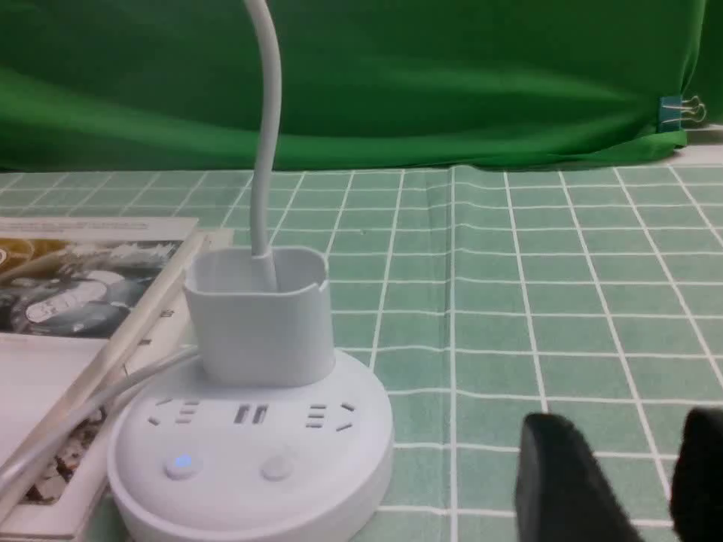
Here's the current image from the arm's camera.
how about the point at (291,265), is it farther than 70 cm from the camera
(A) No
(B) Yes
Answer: (A) No
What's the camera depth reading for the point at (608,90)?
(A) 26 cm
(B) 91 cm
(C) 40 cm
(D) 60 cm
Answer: (D) 60 cm
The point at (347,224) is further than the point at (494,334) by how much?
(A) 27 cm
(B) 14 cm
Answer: (B) 14 cm
